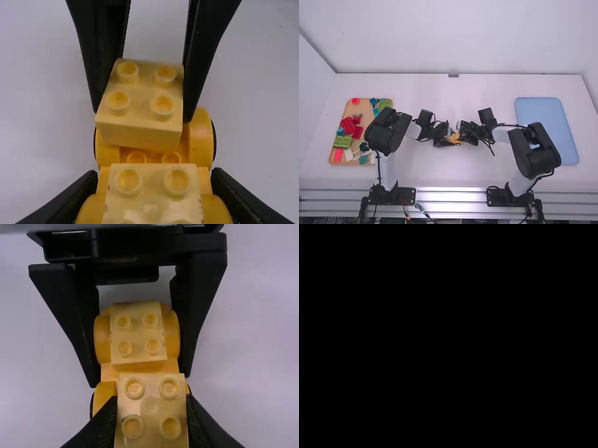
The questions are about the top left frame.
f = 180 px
relative position of the car at pixel column 201, row 135 wrt fingertips in gripper coords
[a] right by 22 millimeters, up by 27 millimeters, forward by 1 millimeter
[b] right by 22 millimeters, down by 27 millimeters, forward by 1 millimeter
[c] left by 22 millimeters, down by 27 millimeters, forward by 1 millimeter
[d] left by 22 millimeters, up by 27 millimeters, forward by 1 millimeter
a
vertical gripper-frame offset to the pale block at pixel column 140, row 112?
[a] down by 43 millimeters
[b] up by 43 millimeters
b
Where is the pale block at pixel column 140, row 112 left-right relative to the gripper fingers, and how far?
left by 5 millimeters
